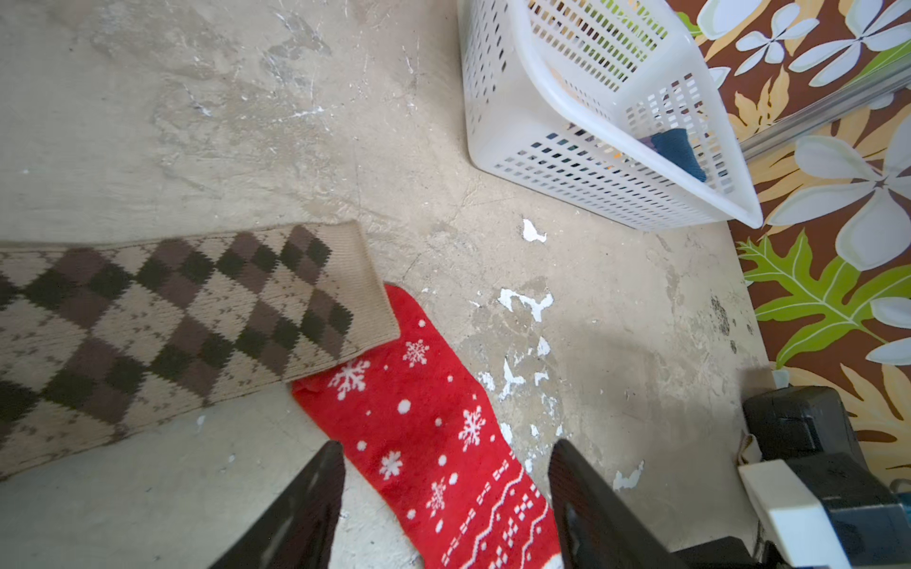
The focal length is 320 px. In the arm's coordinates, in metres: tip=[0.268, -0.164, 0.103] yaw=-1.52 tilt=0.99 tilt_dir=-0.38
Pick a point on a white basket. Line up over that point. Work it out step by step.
White basket: pixel (567, 147)
Where the gripper would land: (359, 443)
Gap right in the image ≈ 0.105 m
Gap up in the image ≈ 0.175 m
Image right, in the arm's axes = (cos(yaw), sin(yaw)) = (cos(-1.52), sin(-1.52)) = (0.051, -0.999)
Image up, in the arm's axes = (-sin(yaw), cos(yaw)) = (0.999, 0.051)
Move = gap right × image right + gap up × image up = 0.105 × (0.051, -0.999) + 0.175 × (0.999, 0.051) = (0.180, -0.096) m
Goal = tip + move = (0.268, -0.164) + (0.180, -0.096) = (0.448, -0.260) m
Distance to move = √(0.180² + (-0.096)²) = 0.204 m
Lined up before the move (within 0.02 m)? 0.204 ≥ 0.02, so no
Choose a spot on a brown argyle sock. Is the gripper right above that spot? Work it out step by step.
Brown argyle sock: pixel (172, 320)
Where the gripper would land: (359, 443)
Gap right in the image ≈ -0.087 m
Gap up in the image ≈ 0.047 m
Image right, in the arm's axes = (cos(yaw), sin(yaw)) = (cos(-1.52), sin(-1.52)) = (0.051, -0.999)
Image up, in the arm's axes = (-sin(yaw), cos(yaw)) = (0.999, 0.051)
Move = gap right × image right + gap up × image up = -0.087 × (0.051, -0.999) + 0.047 × (0.999, 0.051) = (0.043, 0.089) m
Goal = tip + move = (0.268, -0.164) + (0.043, 0.089) = (0.311, -0.075) m
Distance to move = √(0.043² + 0.089²) = 0.099 m
Lined up (within 0.02 m)? 0.099 ≥ 0.02, so no
